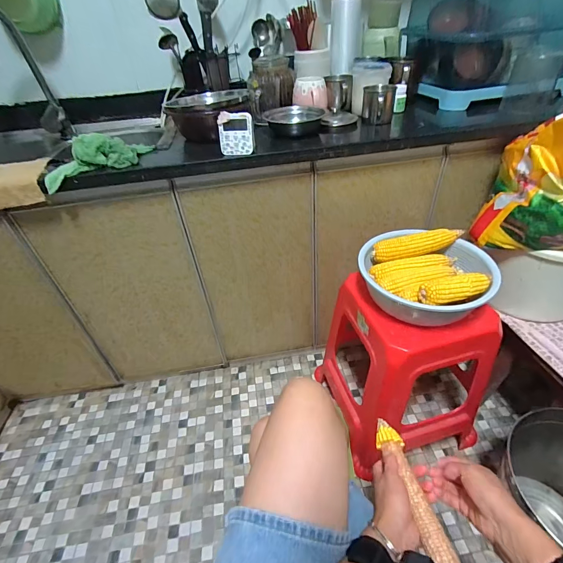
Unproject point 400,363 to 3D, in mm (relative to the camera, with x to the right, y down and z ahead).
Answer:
(258, 178, 700)

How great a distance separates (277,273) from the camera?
0.978 meters

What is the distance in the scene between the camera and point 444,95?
899mm

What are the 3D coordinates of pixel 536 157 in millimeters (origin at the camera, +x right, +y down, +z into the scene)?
(546, -264, 691)

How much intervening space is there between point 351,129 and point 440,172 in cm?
26.2

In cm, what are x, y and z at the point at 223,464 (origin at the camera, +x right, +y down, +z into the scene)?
(-17.6, 55.4, 98.1)

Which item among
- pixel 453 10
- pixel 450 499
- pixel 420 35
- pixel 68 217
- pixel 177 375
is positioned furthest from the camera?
pixel 177 375

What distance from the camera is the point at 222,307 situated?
103.5 centimetres

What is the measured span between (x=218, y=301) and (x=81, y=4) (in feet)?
3.073

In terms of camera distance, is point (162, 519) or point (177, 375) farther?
point (177, 375)

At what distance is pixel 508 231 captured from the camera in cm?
73.5

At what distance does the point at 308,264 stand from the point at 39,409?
112.2 cm

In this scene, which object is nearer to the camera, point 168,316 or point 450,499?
point 450,499

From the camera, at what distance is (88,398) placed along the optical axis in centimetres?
117.7

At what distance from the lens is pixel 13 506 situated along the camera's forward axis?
937 mm

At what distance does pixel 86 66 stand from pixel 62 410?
3.792 feet

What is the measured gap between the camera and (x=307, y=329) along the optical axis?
1.155 m

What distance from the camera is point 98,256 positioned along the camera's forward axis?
33.57 inches

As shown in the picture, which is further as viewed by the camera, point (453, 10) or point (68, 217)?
point (453, 10)

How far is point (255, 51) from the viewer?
98.8 centimetres

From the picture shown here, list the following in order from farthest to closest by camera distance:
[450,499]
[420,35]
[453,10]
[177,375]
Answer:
[177,375] → [420,35] → [453,10] → [450,499]

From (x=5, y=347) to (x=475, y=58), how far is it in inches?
63.48

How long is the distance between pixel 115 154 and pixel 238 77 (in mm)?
571
